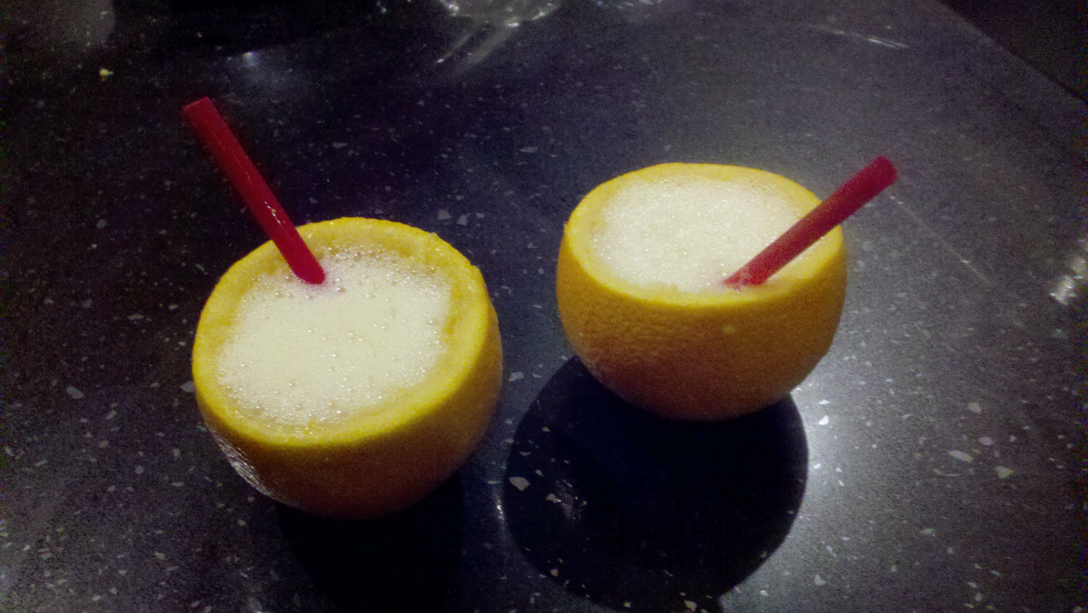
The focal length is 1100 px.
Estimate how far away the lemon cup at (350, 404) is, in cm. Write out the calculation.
Edges: (192, 367), (502, 367)
Physical size ≈ 9.1 cm
Size in the image = 502 - 192 = 310 px
Depth = focal length * physical size / size in the image = 1100 * 9.1 / 310 = 32.3 cm
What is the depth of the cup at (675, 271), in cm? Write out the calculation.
Edges: (557, 291), (844, 291)
Physical size ≈ 8.9 cm
Size in the image = 844 - 557 = 287 px
Depth = focal length * physical size / size in the image = 1100 * 8.9 / 287 = 34.1 cm
